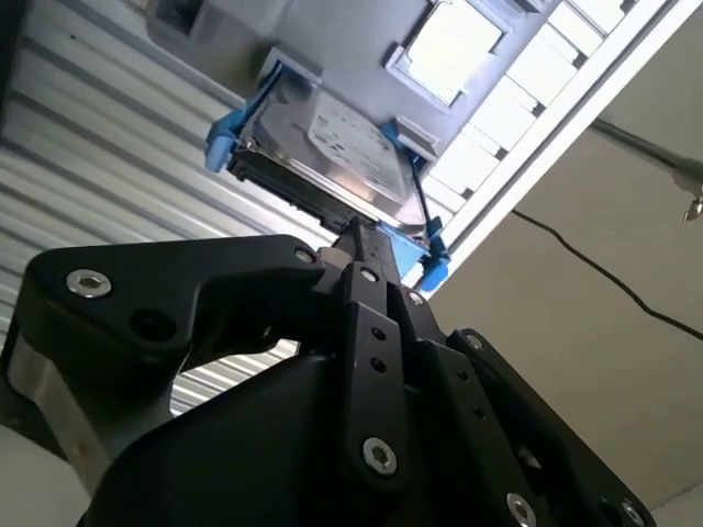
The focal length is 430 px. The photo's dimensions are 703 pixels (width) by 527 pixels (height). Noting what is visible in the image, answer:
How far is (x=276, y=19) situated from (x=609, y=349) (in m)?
1.671

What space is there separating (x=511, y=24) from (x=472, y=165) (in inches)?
3.90

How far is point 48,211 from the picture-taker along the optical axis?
35.2 cm

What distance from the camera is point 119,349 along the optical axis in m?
0.062

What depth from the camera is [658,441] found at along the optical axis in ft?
6.107

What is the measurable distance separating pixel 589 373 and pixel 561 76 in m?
1.606

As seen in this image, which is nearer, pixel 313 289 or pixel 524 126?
pixel 313 289

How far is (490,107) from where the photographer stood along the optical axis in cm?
31.5

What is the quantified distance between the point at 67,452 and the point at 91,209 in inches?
13.43

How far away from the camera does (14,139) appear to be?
32.0 centimetres

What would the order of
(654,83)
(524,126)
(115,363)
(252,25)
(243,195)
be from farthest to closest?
(654,83)
(243,195)
(524,126)
(252,25)
(115,363)

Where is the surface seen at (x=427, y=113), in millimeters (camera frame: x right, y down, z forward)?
(54, -110, 309)

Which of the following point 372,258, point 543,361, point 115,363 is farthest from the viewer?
point 543,361

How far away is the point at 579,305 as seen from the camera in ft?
4.742

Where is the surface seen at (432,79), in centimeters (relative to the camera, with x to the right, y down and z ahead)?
(5.3, -12.4, 28.5)

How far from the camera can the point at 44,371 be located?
6.8 cm

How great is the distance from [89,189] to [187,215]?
0.252ft

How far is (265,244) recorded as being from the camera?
0.336 feet

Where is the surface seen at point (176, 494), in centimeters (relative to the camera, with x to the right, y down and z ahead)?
(-2.1, 2.7, 5.1)

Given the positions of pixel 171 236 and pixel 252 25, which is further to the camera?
pixel 171 236

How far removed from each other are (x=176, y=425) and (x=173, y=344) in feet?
0.042

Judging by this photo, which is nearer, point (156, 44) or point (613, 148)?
point (156, 44)

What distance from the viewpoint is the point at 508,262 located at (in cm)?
135.2
